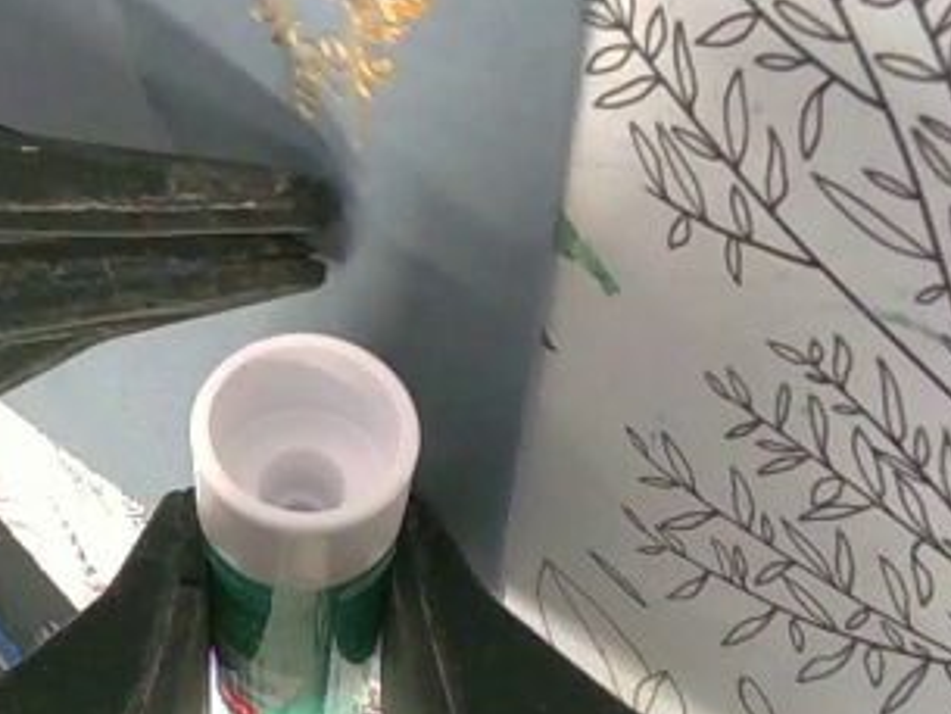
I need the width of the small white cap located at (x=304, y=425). 1.9 cm
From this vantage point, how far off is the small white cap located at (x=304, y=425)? 11.2 cm
